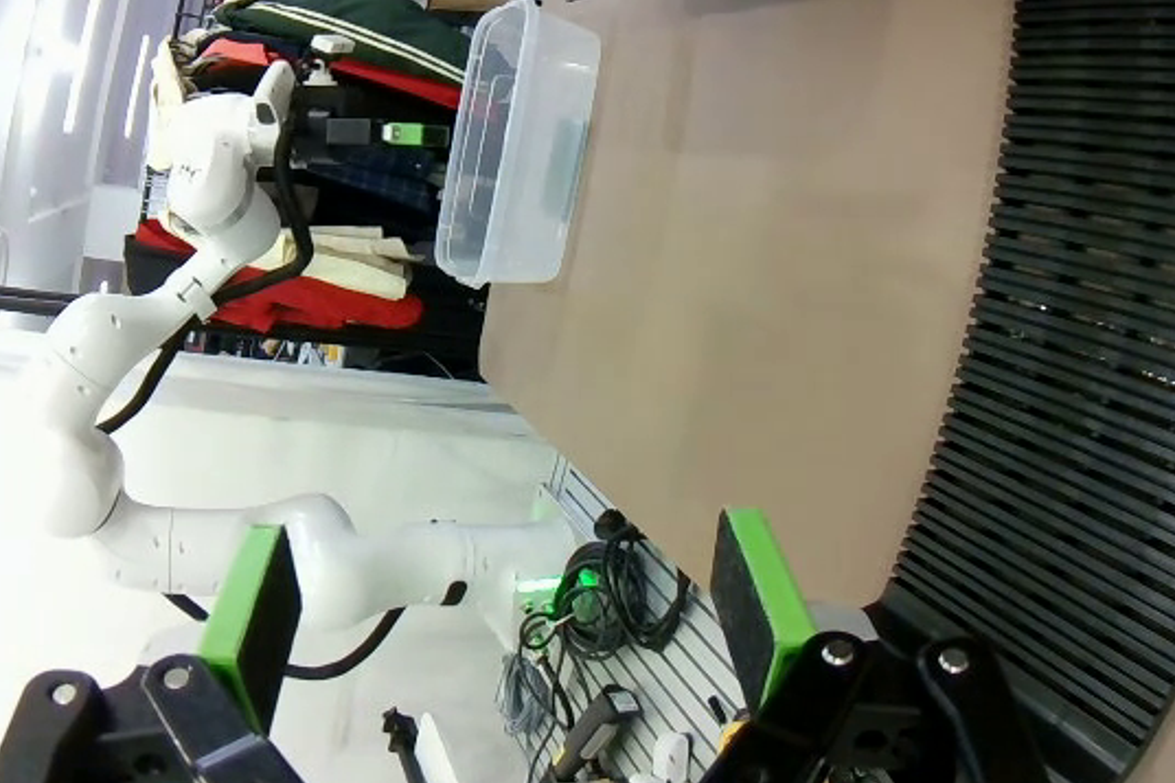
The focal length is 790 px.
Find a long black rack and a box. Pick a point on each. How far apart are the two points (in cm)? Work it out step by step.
Long black rack: at (1084, 207), depth ≈ 29.8 cm
Box: at (514, 172), depth ≈ 82.0 cm
Gap in the image plane ≈ 27.4 cm
Depth gap = 82.0 - 29.8 = 52.2 cm
Total distance = sqrt(gap in the image plane^2 + depth gap^2) = sqrt(27.4^2 + 52.2^2) = 59.0 cm
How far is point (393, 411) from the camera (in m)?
2.05
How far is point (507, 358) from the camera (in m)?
1.02
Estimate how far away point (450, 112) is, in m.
1.91
